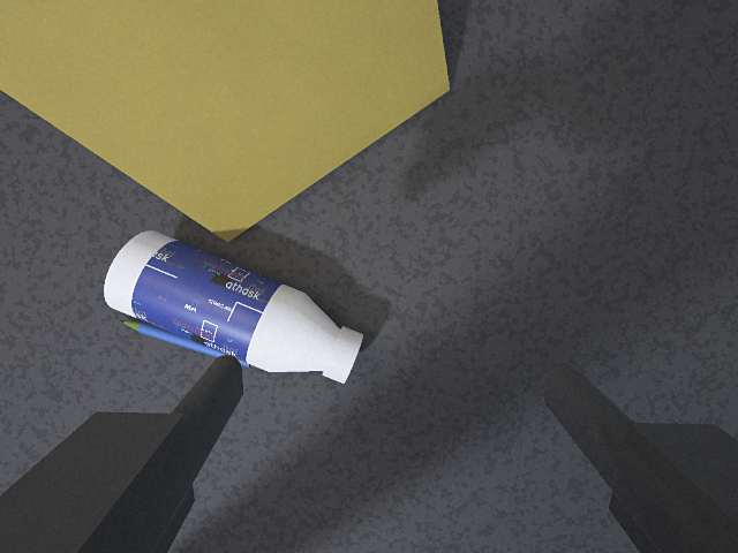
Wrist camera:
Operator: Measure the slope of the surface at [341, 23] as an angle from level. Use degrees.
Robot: 58 deg
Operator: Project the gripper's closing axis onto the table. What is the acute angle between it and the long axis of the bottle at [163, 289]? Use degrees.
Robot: 21 deg
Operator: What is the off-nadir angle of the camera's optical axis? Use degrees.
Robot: 6 deg
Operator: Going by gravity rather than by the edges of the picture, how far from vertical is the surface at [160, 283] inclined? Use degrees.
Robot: 77 deg
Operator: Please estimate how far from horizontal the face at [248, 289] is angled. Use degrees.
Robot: 49 deg
